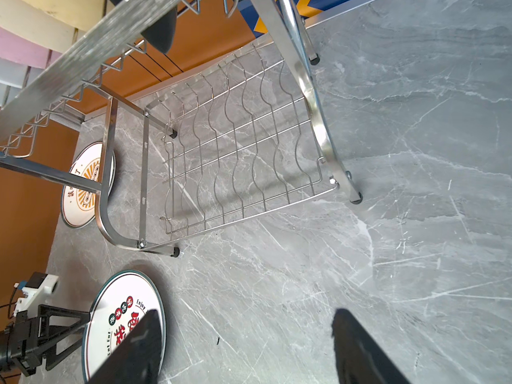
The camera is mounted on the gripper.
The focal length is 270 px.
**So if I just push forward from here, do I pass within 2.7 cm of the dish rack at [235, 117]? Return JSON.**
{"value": false}

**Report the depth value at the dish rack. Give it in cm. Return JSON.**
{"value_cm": 50.3}

